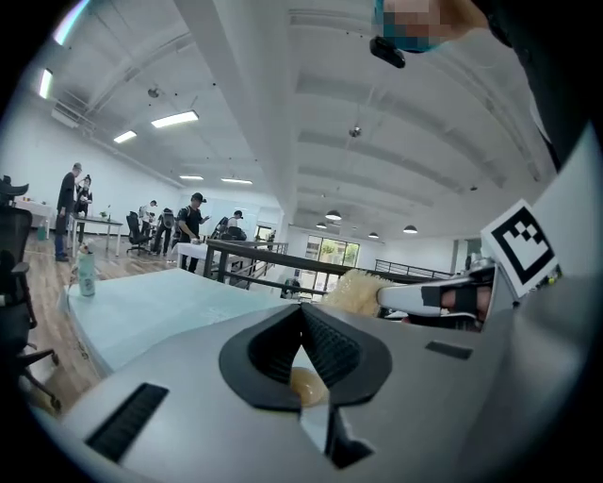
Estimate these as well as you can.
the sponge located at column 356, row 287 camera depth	0.176 meters
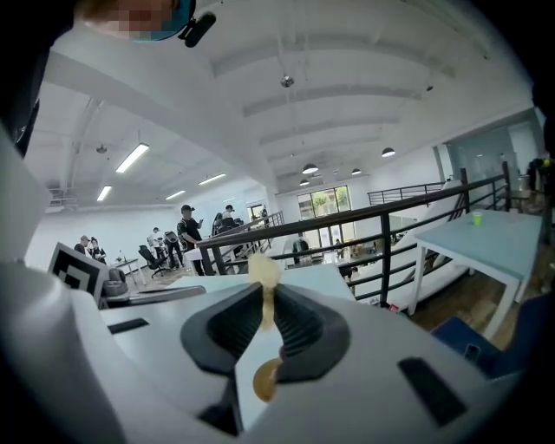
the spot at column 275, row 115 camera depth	2.865 meters
